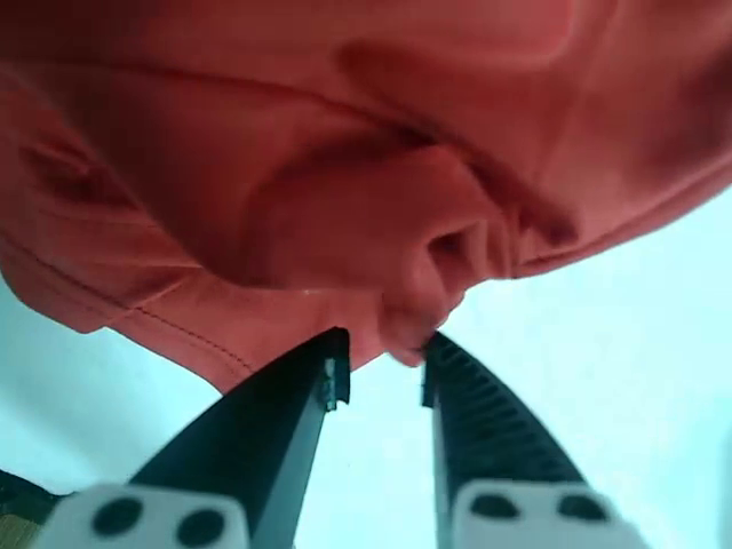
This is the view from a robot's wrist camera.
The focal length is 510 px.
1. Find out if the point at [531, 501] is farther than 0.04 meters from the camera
Yes
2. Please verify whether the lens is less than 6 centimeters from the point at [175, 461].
No
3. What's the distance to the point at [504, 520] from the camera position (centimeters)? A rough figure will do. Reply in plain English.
Along the camera's viewing axis, the point at [504, 520] is 7 centimeters out.
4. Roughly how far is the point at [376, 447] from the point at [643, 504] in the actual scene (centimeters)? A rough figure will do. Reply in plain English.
From the point at [376, 447] to the point at [643, 504] it is 10 centimeters.
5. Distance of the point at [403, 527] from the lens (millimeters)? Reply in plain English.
The camera is separated from the point at [403, 527] by 228 millimeters.
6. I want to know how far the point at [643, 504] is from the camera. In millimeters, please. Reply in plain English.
From where the picture was taken, the point at [643, 504] is about 191 millimeters away.
